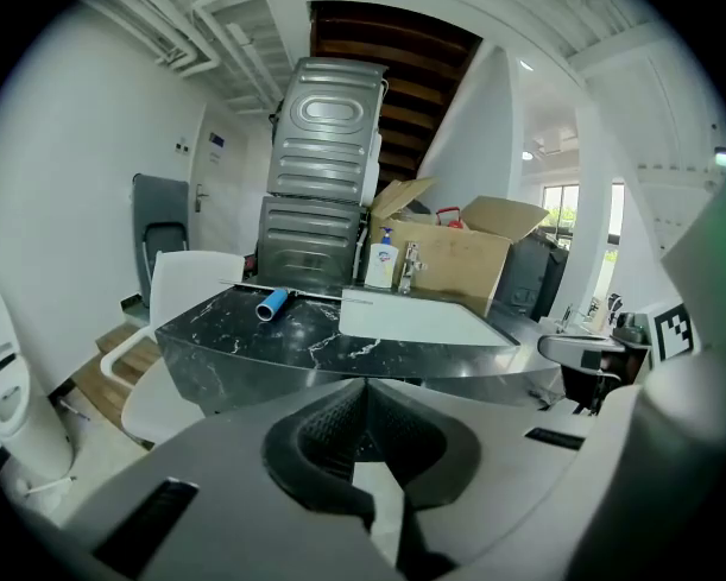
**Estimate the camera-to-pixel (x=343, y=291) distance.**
0.548m.

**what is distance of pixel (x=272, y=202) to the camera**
0.828m.

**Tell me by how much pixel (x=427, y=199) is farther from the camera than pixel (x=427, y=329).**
1.703m.

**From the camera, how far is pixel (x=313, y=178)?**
0.804m.

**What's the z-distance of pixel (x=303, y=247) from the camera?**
0.912m.

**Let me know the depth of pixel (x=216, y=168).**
1.797m.

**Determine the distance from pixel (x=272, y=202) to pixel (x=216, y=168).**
2.209m.

